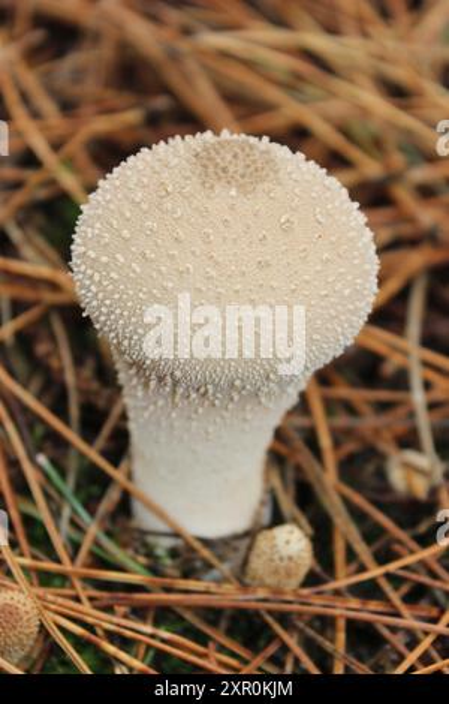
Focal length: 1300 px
Estimate the small puffball at x=279, y=557's real width, not how big it looks in the image. (Unit: inches)
0.4 in
What would you say the width of the puffball mushroom at x=219, y=262 is, in inches?
1.6 in
Say the depth of the puffball mushroom at x=219, y=262. (Unit: inches)
6.7 in
What's the range from the camera to the small puffball at x=279, y=557, in inches?
8.1 in
Between the puffball mushroom at x=219, y=262 and the small puffball at x=279, y=557, how far is it, in inches?
2.2 in
